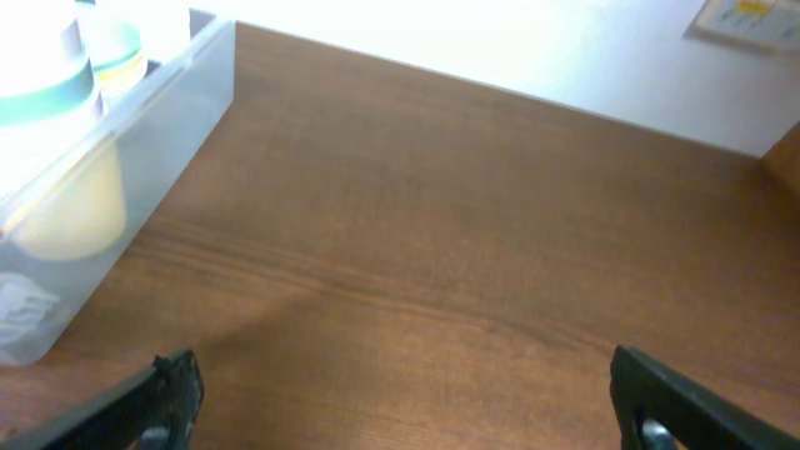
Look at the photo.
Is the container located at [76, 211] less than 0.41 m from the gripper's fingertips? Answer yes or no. yes
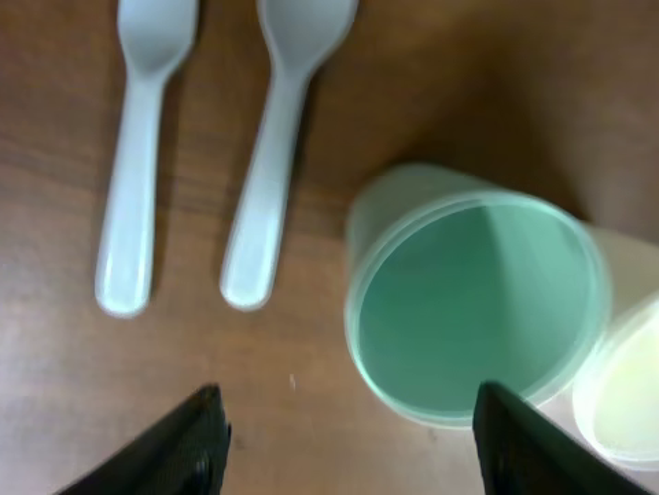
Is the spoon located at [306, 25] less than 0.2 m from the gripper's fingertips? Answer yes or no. yes
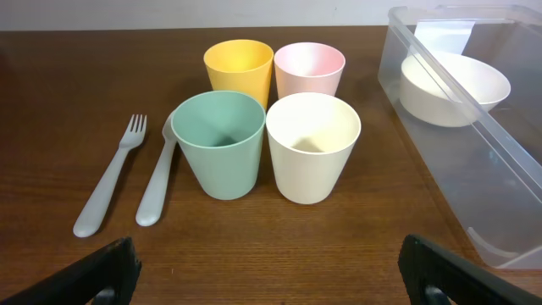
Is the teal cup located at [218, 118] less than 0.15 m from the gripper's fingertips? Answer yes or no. no
